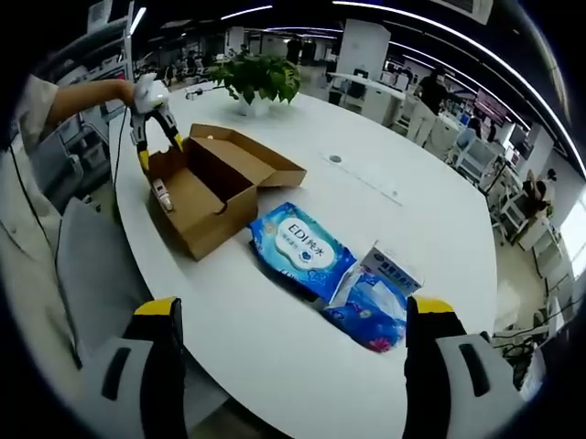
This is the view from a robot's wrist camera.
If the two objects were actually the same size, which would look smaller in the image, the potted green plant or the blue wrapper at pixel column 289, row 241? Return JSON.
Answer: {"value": "the potted green plant"}
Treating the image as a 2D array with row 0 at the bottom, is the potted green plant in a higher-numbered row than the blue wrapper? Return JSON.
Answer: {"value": "yes"}
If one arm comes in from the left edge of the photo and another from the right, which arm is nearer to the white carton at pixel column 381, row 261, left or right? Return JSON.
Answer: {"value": "right"}
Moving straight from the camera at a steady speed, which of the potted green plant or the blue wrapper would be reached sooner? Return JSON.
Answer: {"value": "the blue wrapper"}
